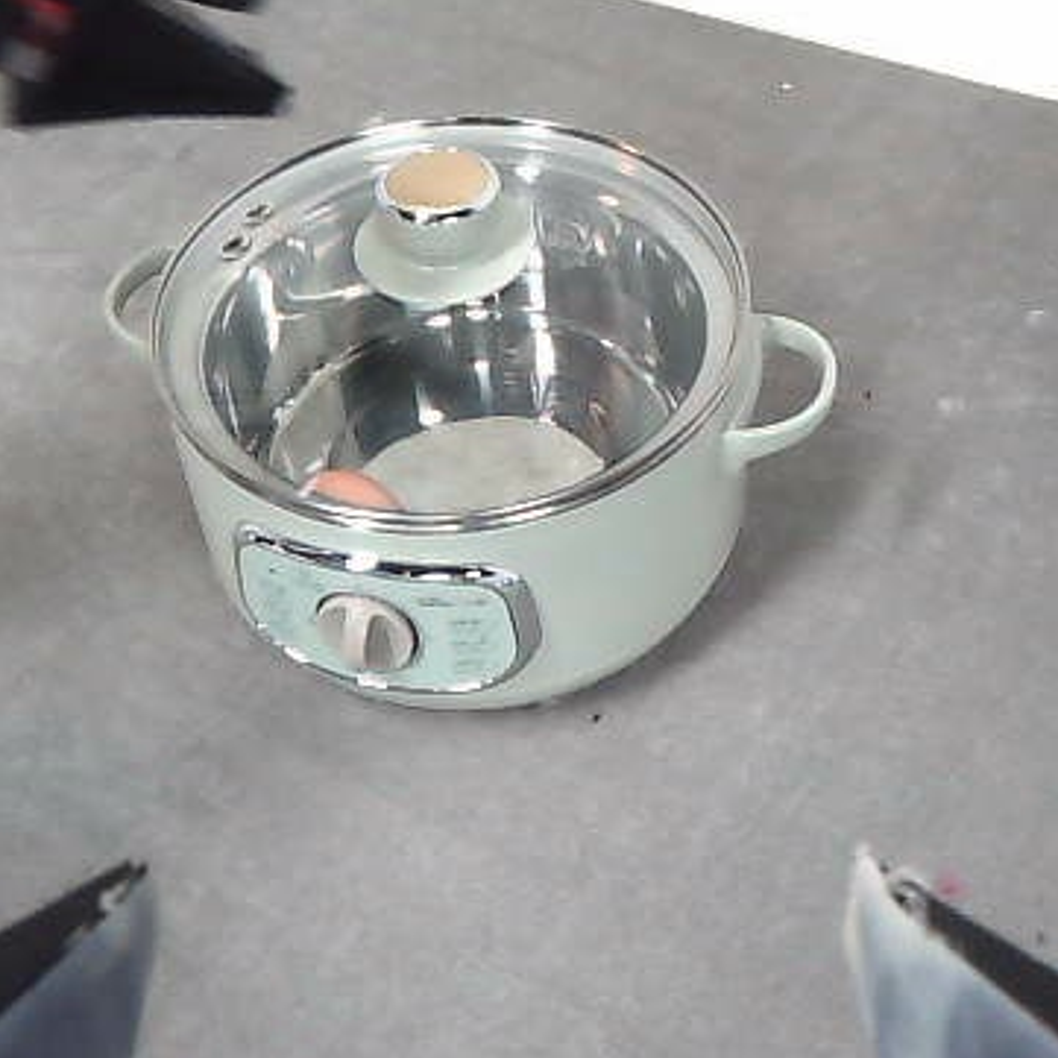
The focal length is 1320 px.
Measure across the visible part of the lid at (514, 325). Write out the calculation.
True span ≈ 23.3 cm
Edge pixels: (156, 325), (737, 325)
Span in the image = 737 - 156 = 581 px
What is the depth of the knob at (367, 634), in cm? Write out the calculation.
True span ≈ 3.8 cm
Edge pixels: (320, 634), (414, 634)
Span in the image = 414 - 320 = 94 px
Distance from the camera = focal length × true span / span in the image = 1320 × 3.8 / 94 = 53.4 cm
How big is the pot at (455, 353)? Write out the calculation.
True span ≈ 24.9 cm
Edge pixels: (214, 566), (732, 238)
Span in the image = √((732 - 214)² + (566 - 238)²) = 613 px
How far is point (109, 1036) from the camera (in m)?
0.114
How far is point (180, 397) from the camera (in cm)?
51.9
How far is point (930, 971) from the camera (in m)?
0.113
